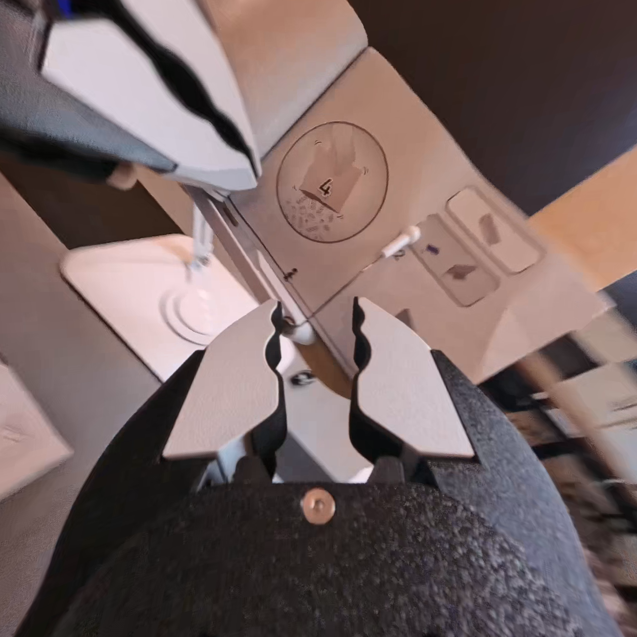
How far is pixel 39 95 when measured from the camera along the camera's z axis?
0.07 meters

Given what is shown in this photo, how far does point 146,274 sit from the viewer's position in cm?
29.7

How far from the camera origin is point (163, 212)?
37.1 centimetres

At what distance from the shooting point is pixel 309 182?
163 millimetres

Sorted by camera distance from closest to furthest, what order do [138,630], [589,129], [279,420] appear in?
[138,630]
[279,420]
[589,129]

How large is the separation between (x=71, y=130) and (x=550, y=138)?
21.5cm

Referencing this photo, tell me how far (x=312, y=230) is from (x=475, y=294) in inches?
3.92

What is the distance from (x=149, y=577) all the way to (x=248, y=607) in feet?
0.05

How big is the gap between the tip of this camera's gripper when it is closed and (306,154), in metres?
0.09

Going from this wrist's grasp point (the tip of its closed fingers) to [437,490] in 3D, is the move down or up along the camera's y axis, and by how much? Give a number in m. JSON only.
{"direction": "down", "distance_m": 0.044}

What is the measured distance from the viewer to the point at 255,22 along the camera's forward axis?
0.14m

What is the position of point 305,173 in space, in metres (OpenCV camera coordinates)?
(-0.008, -0.089, 0.163)

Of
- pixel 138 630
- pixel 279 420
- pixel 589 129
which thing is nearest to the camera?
pixel 138 630

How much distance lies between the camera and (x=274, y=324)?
0.361ft

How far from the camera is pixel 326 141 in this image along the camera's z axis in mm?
160

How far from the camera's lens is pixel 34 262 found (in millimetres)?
237

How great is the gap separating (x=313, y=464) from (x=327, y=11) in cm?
36.5

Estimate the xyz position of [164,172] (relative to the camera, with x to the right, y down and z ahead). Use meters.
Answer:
(-0.063, -0.060, 0.109)

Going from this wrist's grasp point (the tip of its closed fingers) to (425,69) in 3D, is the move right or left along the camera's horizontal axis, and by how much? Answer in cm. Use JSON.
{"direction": "right", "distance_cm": 6.0}

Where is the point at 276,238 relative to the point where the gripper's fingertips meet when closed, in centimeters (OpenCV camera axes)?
(-2.7, -4.3, 2.7)

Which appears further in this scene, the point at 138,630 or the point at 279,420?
the point at 279,420

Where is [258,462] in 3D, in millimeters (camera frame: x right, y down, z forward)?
(-13, 32, 60)

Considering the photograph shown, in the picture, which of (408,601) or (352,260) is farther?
(352,260)

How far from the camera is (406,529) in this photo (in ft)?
0.15

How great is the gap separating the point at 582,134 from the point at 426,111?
8.2cm

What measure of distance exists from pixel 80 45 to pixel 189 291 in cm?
25.4

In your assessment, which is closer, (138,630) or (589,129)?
(138,630)
